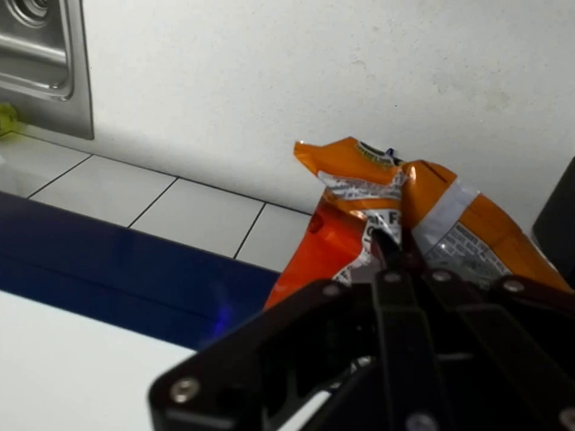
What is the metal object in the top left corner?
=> It looks like part of a stainless steel sink.
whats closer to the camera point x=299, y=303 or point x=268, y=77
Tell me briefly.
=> point x=299, y=303
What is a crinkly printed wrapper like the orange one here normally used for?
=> It is normally used for holding packaged food such as snacks.
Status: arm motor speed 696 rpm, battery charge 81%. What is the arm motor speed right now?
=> 696 rpm
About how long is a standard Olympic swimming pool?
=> An Olympic swimming pool is 50 metres long.
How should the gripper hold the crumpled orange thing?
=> Gently, without tearing it
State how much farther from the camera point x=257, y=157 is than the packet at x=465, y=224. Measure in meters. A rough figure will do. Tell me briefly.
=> About 0.74 meters.
